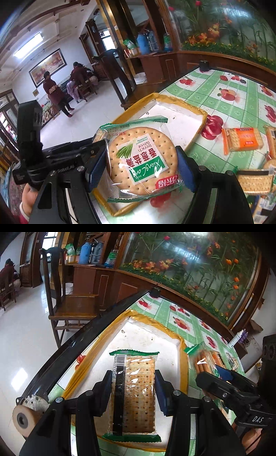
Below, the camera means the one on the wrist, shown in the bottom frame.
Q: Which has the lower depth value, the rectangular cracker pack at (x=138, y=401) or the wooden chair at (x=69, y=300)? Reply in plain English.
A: The rectangular cracker pack, I think.
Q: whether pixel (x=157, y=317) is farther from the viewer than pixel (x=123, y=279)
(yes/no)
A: no
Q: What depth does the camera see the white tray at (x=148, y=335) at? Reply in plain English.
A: Maybe 0.298 metres.
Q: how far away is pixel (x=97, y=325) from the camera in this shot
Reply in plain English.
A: Looks like 0.257 metres.
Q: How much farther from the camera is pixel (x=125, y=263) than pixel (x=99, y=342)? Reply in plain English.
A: By about 0.885 metres.
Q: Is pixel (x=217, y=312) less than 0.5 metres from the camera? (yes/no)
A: no
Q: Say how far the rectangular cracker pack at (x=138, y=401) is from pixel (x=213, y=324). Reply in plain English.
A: The distance is about 1.541 metres.
